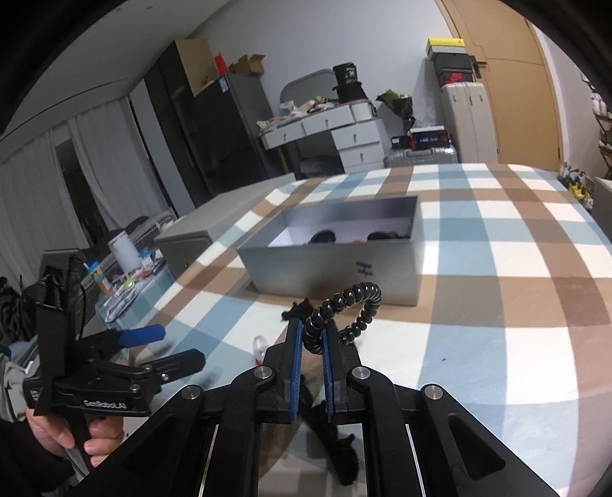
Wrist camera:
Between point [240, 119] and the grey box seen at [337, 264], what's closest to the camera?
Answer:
the grey box seen at [337, 264]
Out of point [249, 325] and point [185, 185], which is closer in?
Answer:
point [249, 325]
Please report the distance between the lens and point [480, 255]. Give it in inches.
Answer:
7.9 inches.
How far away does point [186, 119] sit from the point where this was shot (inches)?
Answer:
Point [186, 119] sits about 75.8 inches away.
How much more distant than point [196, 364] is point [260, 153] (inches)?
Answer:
Close to 67.3 inches.
